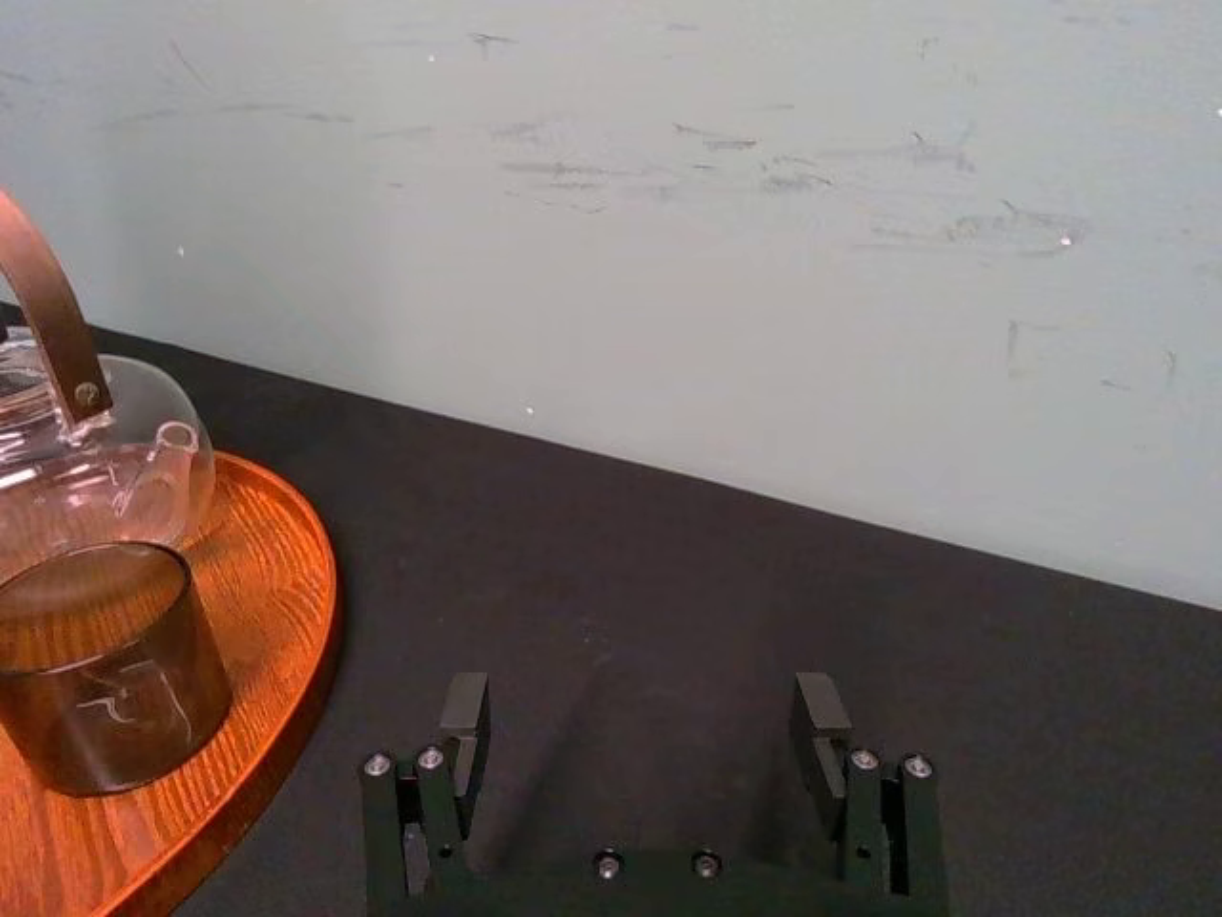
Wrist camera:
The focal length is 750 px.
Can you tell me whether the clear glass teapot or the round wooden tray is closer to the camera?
the clear glass teapot

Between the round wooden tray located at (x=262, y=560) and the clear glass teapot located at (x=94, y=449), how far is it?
8.7 centimetres

